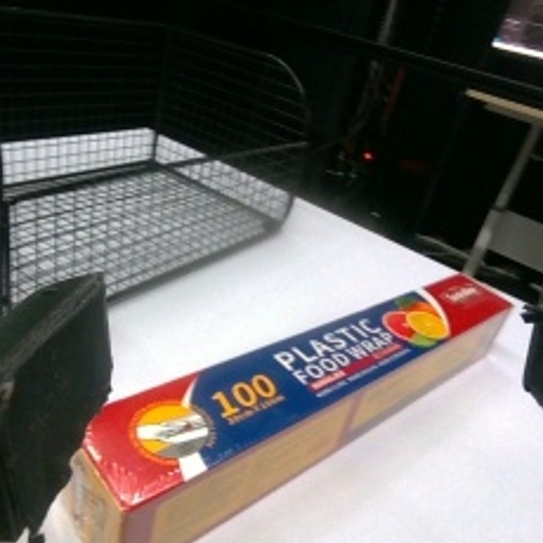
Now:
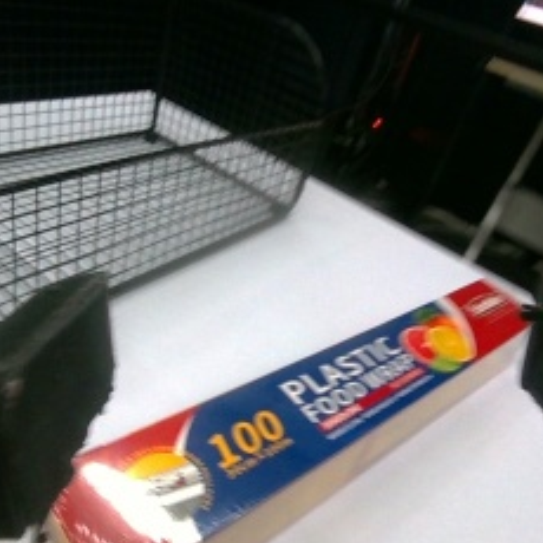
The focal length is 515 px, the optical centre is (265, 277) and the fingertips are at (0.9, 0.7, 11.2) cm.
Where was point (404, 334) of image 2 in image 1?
[385, 316]
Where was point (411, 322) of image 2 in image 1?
[391, 307]
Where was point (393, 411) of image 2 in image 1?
[374, 377]
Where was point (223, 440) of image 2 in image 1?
[223, 396]
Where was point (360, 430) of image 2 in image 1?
[344, 391]
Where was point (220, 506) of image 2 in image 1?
[223, 445]
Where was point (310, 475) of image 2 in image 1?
[302, 424]
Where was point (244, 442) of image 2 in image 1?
[242, 398]
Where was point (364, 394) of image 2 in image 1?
[348, 363]
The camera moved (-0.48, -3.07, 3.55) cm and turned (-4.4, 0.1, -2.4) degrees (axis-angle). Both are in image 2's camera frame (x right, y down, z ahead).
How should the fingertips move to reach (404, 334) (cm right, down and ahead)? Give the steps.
In image 1: (385, 316)
Lens distortion: small
Corrected for the turn = (385, 316) rotated by (4.4, -0.1, 2.4) degrees = (383, 281)
Shift in y = 281 - 334 = -53 px
Pixels from centre = 281 - 277 = 4 px
Depth = (focal length * move down - pixels from centre * move ahead) / shift = (515 * (-3.07) - 4 * 3.55) / (-53) = (-1581.05 - 14.2) / (-53) = -1595.25 / (-53) = 30.1 cm
Right of the camera = (x - centre x) * depth / focal length = (404 - 265) * 30.1 / 515 = 8.1 cm
Down from the camera = (y - centre y) * depth / focal length = (334 - 277) * 30.1 / 515 = 3.3 cm
Offset = (right, down, depth) - fingertips = (8.1, 3.3, 30.1) - (0.9, 0.7, 11.2) = (7.2, 2.6, 18.9) cm
Between the fingers? no
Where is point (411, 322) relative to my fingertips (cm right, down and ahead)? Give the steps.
In image 1: (391, 307)
Lens distortion: small
Corrected for the turn = (391, 307) rotated by (4.4, -0.1, 2.4) degrees = (389, 273)
Shift in y = 273 - 322 = -49 px
Pixels from centre = 273 - 277 = -4 px
Depth = (focal length * move down - pixels from centre * move ahead) / shift = (515 * (-3.07) - (-4) * 3.55) / (-49) = (-1581.05 - (-14.2)) / (-49) = -1566.85 / (-49) = 32.0 cm
Right of the camera = (x - centre x) * depth / focal length = (411 - 265) * 32.0 / 515 = 9.1 cm
Down from the camera = (y - centre y) * depth / focal length = (322 - 277) * 32.0 / 515 = 2.8 cm
Offset = (right, down, depth) - fingertips = (9.1, 2.8, 32.0) - (0.9, 0.7, 11.2) = (8.2, 2.1, 20.8) cm
Between the fingers? no
